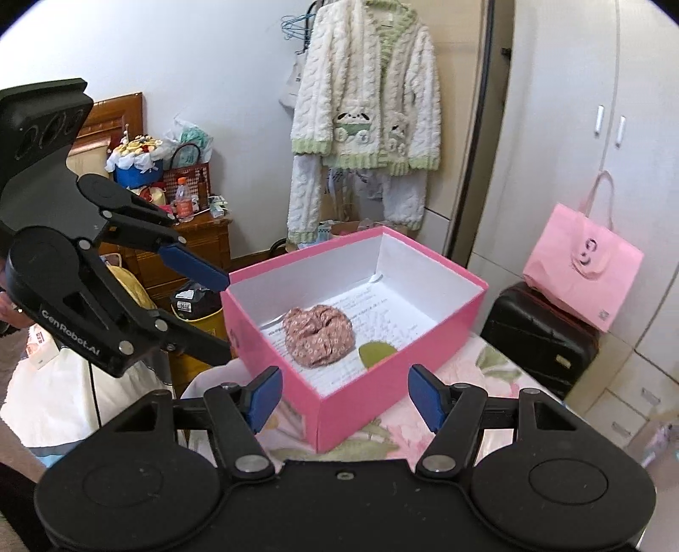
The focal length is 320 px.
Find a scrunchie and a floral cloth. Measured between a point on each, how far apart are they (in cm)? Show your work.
Scrunchie: at (319, 334), depth ≈ 39.7 cm
Floral cloth: at (399, 434), depth ≈ 33.0 cm
Offset across the image ≈ 14.2 cm
Depth offset = 39.7 − 33.0 = 6.7 cm
Straight-line distance = √(offset across the image² + depth offset²) = √(14.2² + 6.7²) = 15.7 cm
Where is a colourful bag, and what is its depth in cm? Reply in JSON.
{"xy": [581, 265], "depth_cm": 68.6}
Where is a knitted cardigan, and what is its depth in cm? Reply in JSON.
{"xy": [368, 98], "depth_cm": 85.7}
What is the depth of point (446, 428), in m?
0.072
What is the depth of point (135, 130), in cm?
96.4
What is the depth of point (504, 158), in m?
0.852
